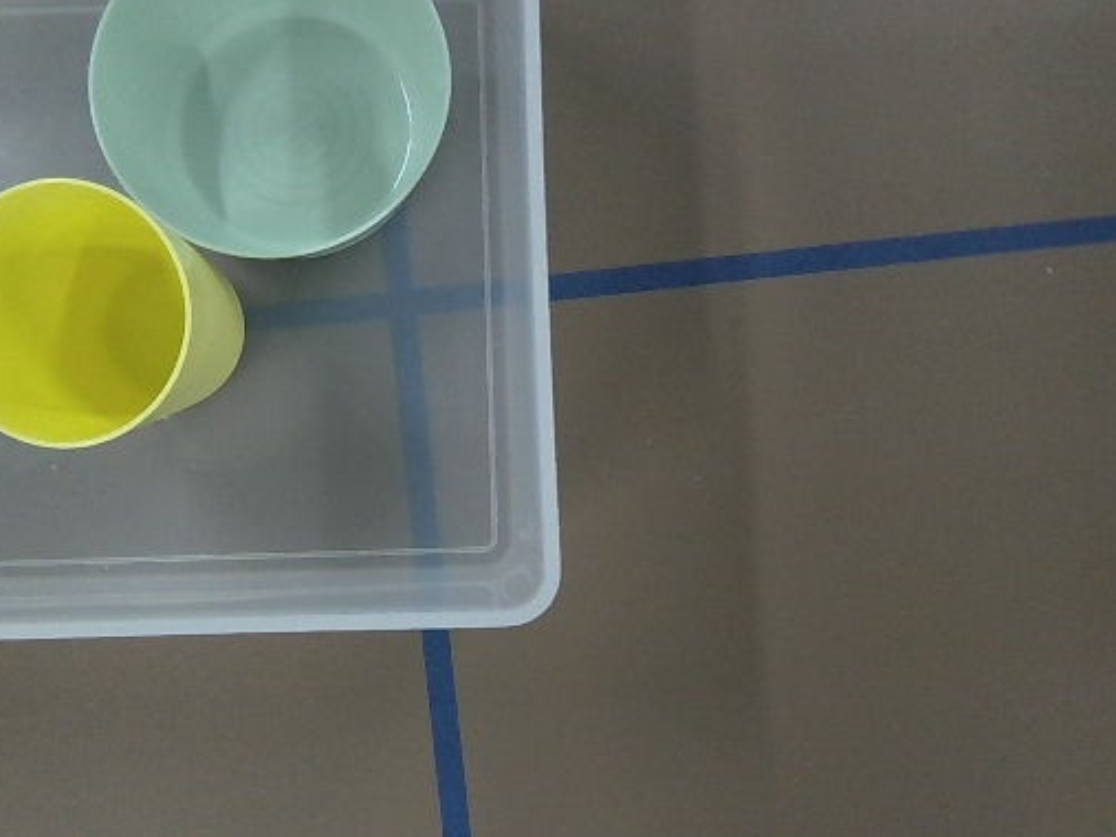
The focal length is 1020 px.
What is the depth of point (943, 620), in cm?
37.6
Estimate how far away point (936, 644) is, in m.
0.376
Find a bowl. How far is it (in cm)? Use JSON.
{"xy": [274, 84], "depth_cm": 38.2}
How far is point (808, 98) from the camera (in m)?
0.386
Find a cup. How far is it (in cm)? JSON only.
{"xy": [64, 316], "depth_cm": 35.4}
